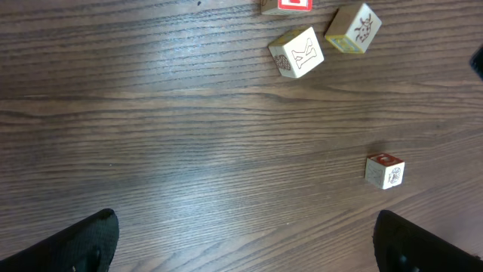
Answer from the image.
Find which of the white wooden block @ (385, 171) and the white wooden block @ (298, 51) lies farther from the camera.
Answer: the white wooden block @ (385, 171)
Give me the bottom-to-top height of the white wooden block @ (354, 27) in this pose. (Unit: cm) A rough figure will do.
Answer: approximately 3 cm
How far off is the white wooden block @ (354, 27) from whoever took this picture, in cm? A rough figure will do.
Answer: approximately 21 cm
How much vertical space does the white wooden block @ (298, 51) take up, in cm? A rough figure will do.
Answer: approximately 3 cm
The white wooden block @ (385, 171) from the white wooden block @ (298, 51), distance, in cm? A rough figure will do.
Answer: approximately 18 cm
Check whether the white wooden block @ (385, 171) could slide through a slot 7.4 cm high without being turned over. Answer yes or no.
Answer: yes
